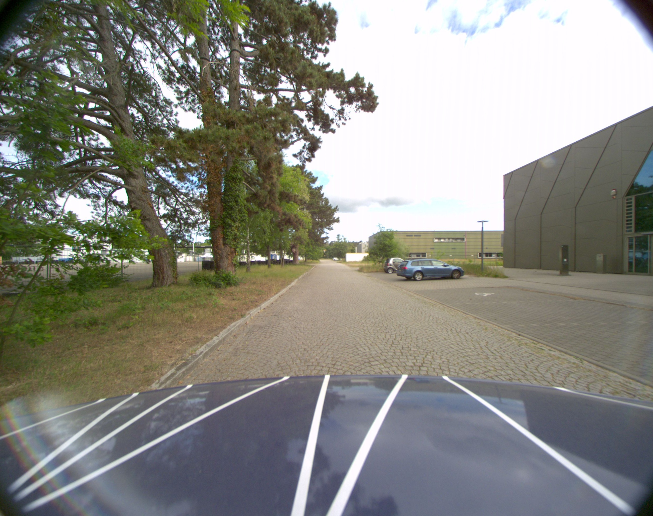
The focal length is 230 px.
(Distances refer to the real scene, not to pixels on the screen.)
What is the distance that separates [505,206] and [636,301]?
1929cm

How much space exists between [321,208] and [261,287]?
71.5ft

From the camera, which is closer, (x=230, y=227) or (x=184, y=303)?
(x=184, y=303)

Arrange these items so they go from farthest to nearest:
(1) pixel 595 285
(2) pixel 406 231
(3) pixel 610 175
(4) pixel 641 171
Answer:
(2) pixel 406 231, (3) pixel 610 175, (4) pixel 641 171, (1) pixel 595 285

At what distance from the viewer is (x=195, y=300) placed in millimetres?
6841

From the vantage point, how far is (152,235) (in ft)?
28.2

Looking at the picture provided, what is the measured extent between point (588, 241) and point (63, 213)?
3219 cm

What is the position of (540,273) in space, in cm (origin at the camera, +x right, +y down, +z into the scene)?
(1710, 102, 1847)

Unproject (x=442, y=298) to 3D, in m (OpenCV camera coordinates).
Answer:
(5.01, 1.64, 9.99)

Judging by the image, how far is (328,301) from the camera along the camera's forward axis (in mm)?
8831

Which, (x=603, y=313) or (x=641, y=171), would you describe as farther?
(x=641, y=171)

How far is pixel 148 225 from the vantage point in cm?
855

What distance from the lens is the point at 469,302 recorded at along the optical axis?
8.89 metres

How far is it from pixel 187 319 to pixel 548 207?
27.2 meters

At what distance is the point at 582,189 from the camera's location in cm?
1703

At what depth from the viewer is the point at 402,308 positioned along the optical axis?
7.72m

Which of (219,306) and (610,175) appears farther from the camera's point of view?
(610,175)

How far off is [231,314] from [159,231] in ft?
18.1

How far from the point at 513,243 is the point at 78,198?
31208 millimetres

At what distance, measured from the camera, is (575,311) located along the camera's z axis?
715 centimetres

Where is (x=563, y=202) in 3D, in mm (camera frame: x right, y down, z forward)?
(18811, -4598, 18282)

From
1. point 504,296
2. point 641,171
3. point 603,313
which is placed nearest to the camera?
point 603,313

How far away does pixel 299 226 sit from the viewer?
13749 millimetres
